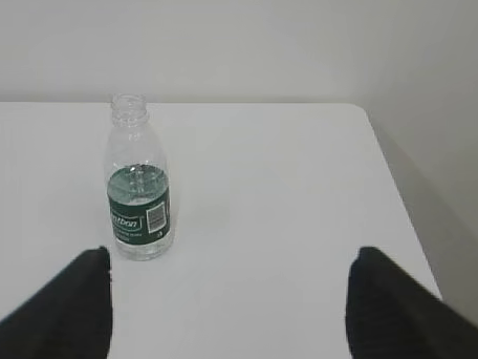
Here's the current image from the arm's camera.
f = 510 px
Is the breadth of the bottle smaller than 2.9 cm? -> no
Camera-to-bottle range? -> 45.9 cm
